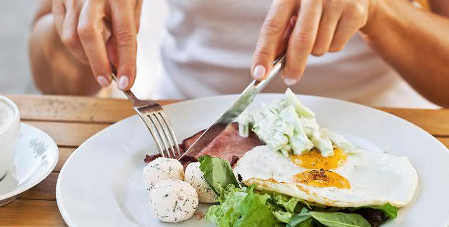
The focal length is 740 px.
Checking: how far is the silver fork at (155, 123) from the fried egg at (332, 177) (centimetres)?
15.0 cm.
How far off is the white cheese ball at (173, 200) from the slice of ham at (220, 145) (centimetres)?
10.0 cm.
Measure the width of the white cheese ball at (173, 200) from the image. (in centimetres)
3.2 cm.
